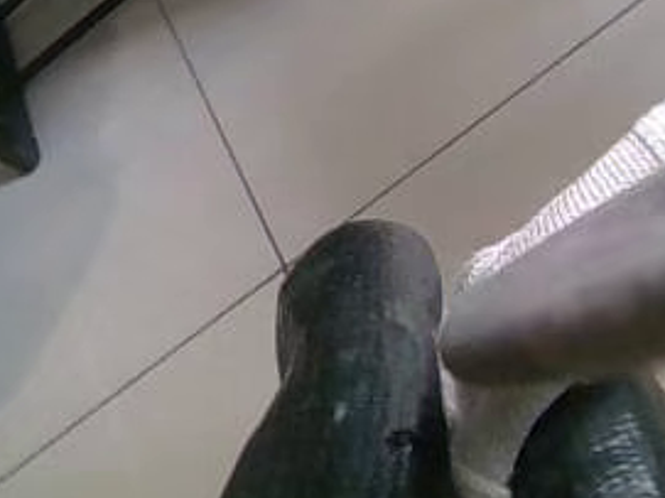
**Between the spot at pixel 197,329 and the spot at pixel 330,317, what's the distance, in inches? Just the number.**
34

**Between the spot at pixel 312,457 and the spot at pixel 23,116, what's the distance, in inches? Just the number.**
43

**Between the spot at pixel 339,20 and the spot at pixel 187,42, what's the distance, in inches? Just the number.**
7

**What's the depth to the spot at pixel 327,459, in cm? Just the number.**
6

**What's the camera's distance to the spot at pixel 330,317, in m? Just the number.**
0.07

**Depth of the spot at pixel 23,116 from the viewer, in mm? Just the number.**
1086

